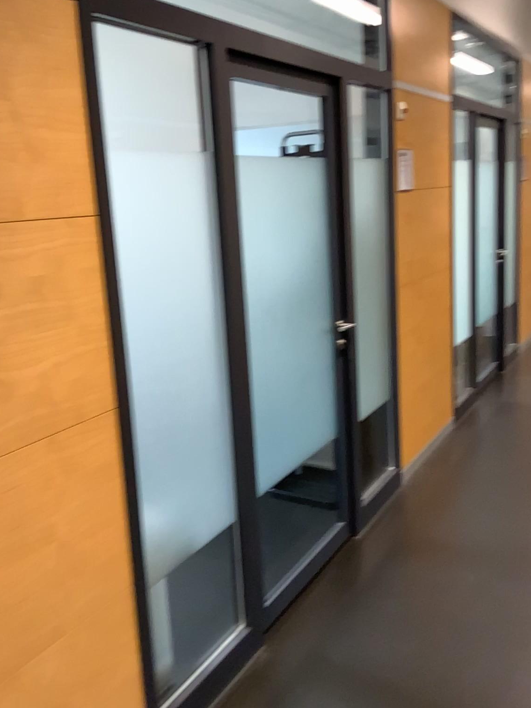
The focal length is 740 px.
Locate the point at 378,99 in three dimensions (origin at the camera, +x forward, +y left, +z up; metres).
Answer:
(3.77, -0.58, 1.31)

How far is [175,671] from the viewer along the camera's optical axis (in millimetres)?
2610

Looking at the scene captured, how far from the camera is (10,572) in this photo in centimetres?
171

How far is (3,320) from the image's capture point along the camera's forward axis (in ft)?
5.39

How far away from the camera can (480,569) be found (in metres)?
3.16

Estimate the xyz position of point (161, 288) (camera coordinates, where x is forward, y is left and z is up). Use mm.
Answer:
(2206, 309, 193)

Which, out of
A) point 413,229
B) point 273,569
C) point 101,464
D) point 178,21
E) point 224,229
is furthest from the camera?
point 413,229

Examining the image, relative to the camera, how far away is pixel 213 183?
8.17 ft

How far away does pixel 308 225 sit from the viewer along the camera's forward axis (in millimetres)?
3147

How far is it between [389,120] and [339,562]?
2.21 metres

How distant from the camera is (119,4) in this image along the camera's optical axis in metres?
1.90

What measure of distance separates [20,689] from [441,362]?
140 inches

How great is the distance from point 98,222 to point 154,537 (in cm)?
93

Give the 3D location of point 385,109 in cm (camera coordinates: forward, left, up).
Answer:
(379, -62, 126)

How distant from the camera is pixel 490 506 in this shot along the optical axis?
3748mm

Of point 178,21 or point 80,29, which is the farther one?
point 178,21

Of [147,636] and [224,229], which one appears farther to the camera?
[224,229]

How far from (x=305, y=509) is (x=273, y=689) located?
1.28 metres

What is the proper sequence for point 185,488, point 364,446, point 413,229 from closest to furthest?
1. point 185,488
2. point 364,446
3. point 413,229

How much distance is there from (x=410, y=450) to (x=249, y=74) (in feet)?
8.45

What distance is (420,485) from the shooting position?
4057 mm

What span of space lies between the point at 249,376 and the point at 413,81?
89.5 inches
